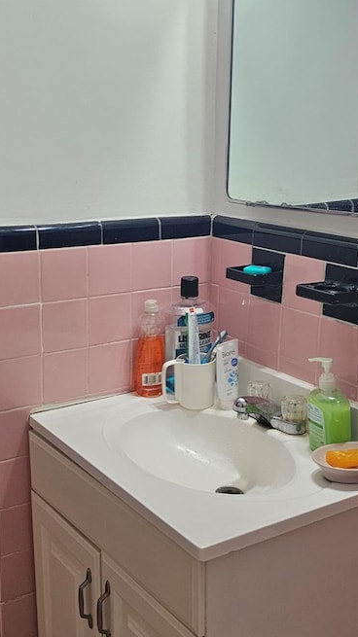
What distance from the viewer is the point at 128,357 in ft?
5.48

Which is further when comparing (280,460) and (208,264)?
(208,264)

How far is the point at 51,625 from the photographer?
1.61m

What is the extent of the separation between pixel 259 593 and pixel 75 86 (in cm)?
100

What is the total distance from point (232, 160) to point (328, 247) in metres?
0.33

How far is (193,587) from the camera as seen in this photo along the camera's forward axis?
111 centimetres

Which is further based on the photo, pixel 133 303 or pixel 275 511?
pixel 133 303

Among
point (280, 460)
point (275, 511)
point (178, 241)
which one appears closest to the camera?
point (275, 511)

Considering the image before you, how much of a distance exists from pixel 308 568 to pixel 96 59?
1.04m

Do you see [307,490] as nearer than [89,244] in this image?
Yes

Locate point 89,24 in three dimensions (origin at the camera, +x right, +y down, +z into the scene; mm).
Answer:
(-177, -585, 1475)

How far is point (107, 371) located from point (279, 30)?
79 centimetres

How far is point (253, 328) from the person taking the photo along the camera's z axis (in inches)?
64.9

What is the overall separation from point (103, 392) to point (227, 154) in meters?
0.60

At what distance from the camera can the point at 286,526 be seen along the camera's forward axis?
1.15 metres

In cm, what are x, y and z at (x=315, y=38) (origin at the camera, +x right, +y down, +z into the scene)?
(25, -52, 139)

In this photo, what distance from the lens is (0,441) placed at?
1544 mm

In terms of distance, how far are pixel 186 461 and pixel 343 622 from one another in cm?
43

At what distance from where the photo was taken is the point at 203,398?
1.58 meters

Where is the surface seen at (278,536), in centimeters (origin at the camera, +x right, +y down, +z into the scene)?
(15, 34, 116)

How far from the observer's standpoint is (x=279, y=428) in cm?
147

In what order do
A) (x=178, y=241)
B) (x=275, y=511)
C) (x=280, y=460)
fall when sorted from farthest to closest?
(x=178, y=241) > (x=280, y=460) > (x=275, y=511)

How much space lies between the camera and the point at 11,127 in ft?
4.69
